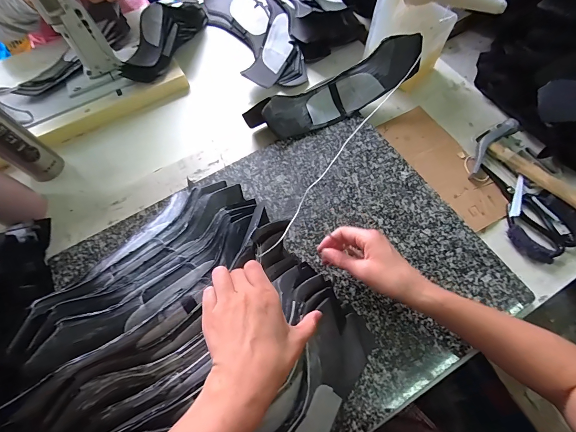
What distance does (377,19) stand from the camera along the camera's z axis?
55.2 centimetres

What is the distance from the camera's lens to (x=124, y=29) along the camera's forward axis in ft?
2.481

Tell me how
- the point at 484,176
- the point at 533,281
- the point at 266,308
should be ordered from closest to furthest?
the point at 266,308 < the point at 533,281 < the point at 484,176

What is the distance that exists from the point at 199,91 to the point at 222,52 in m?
0.122

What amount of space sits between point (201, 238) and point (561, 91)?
2.107 feet

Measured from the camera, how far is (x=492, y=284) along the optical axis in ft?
1.420

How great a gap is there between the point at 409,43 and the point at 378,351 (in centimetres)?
51.1

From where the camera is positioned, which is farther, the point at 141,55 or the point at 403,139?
the point at 141,55

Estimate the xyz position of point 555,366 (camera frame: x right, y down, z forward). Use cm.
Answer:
(28.6, 16.1, 32.0)

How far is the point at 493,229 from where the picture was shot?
0.484m

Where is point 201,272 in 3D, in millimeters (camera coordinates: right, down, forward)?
(-106, 69, 362)

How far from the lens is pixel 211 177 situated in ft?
1.755

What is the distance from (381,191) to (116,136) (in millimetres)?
557

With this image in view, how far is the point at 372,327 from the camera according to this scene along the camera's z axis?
0.421m

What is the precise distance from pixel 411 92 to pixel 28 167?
0.750m

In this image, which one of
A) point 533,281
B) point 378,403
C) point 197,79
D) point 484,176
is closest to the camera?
point 378,403

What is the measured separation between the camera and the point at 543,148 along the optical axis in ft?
1.749

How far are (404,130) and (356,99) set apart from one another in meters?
0.112

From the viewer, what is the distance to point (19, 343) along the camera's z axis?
33.2 cm

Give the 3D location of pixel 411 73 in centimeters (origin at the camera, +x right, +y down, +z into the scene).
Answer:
(22.3, -25.6, 53.6)

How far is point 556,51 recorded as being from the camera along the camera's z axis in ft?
1.660

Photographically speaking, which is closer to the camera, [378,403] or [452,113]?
[378,403]

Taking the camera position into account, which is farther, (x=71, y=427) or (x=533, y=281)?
(x=533, y=281)
